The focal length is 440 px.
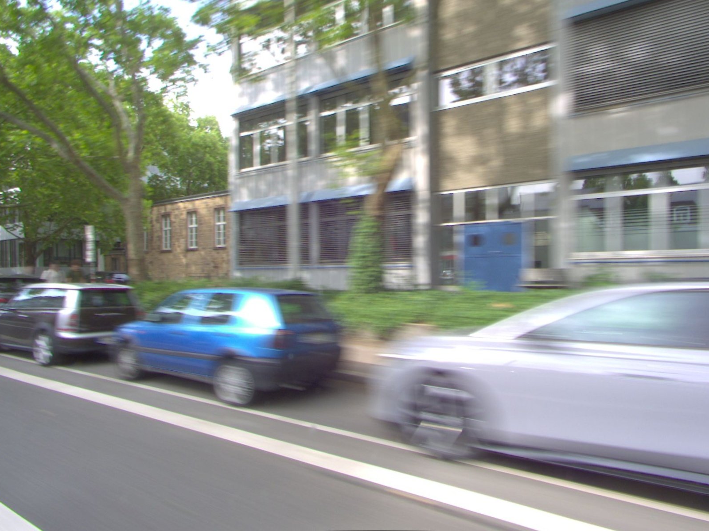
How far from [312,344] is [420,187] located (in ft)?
30.5

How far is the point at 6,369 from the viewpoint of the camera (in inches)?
300

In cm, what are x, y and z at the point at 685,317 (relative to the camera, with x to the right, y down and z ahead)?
(230, 35, 290)

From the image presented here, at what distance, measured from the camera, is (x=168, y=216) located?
132 ft

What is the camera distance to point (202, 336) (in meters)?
5.69

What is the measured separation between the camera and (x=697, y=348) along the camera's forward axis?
2.81 m

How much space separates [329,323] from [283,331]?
84 cm

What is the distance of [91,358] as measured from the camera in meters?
8.79

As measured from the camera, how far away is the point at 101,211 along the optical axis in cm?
3028

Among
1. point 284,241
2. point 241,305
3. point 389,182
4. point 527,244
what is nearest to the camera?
point 241,305

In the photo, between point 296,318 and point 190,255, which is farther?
point 190,255

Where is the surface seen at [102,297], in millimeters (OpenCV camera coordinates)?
(-4845, 594, 8639)

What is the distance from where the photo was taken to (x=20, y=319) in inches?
312

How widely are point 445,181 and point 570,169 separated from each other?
396 cm

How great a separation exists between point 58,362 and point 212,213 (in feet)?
96.7

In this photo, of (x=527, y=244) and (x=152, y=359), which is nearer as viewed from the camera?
(x=152, y=359)

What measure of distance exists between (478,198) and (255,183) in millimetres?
8949

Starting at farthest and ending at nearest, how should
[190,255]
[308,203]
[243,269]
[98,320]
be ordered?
[190,255]
[243,269]
[308,203]
[98,320]

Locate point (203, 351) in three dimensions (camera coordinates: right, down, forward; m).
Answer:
(-1.93, 1.06, 5.65)

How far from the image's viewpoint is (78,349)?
7814 mm

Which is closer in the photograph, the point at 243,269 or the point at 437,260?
the point at 437,260

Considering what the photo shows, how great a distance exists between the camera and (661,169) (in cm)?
1027

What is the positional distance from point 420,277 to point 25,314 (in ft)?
32.1
